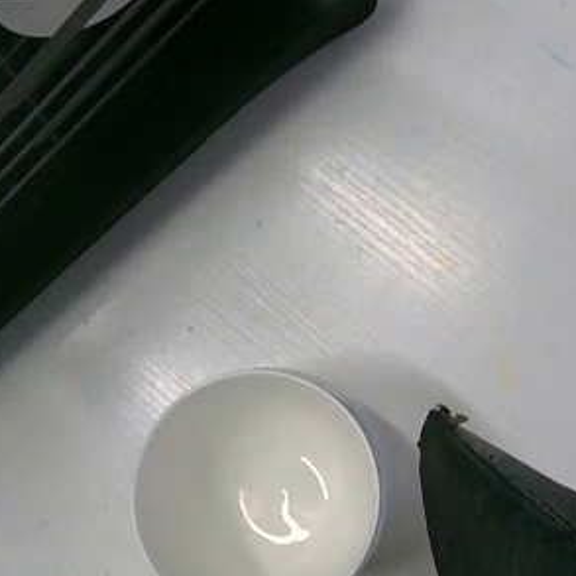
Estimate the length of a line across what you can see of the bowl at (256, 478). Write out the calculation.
True size ~ 12.8 cm
Edges: (145, 553), (367, 442)
Apparent size = sqrt((367 - 145)**2 + (553 - 442)**2) = 248 px
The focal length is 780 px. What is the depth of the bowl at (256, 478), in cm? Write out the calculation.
Depth = focal length * true size / apparent size = 780 * 12.8 / 248 = 40.3 cm
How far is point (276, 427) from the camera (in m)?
0.430
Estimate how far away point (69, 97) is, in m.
0.455
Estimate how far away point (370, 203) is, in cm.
43.7
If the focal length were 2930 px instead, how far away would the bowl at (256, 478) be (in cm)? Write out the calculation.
Depth = focal length * true size / apparent size = 2930 * 12.8 / 248 = 151.2 cm
